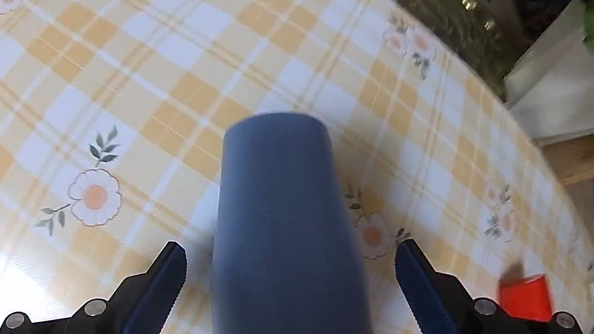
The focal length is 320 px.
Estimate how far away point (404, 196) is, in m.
0.21
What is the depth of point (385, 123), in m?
0.23
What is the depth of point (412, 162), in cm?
22.5
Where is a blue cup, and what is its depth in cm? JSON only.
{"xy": [289, 283], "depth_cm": 10.3}
